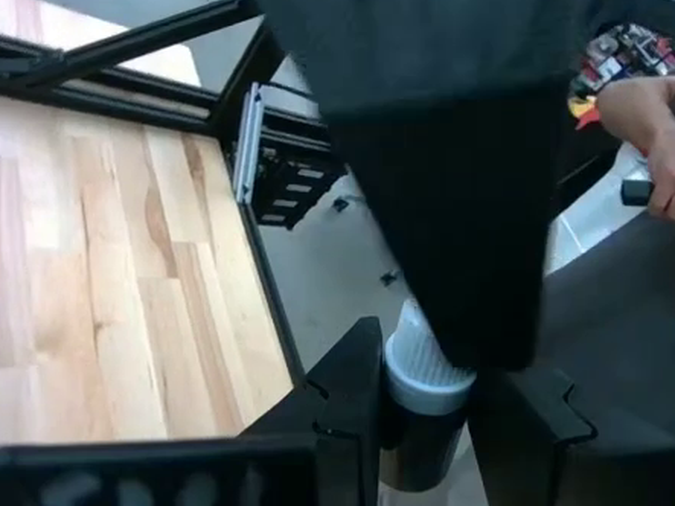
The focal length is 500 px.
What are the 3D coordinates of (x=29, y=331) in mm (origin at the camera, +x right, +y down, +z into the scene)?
(-255, 66, 433)

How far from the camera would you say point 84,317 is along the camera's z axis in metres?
0.47

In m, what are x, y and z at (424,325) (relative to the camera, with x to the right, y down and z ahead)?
(0.015, 0.012, 0.081)

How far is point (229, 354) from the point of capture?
52.5 cm

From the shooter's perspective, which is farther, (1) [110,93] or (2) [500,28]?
(1) [110,93]

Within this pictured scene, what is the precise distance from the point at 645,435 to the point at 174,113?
676 mm

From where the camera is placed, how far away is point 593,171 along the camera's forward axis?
1806mm

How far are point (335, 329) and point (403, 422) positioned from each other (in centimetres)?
173.6

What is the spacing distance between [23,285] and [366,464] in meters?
0.47

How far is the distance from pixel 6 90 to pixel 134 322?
0.28 metres

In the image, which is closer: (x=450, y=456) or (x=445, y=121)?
(x=445, y=121)

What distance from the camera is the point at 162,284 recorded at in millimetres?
527

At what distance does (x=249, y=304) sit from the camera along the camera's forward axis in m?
0.57

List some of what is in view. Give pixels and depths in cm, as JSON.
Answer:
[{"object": "ribbed cap", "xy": [428, 371], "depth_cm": 8.1}]

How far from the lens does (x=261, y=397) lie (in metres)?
0.52

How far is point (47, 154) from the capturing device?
536 mm

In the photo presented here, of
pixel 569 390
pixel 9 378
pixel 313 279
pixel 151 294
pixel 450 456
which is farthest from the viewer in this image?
pixel 313 279

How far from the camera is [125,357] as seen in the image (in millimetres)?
466
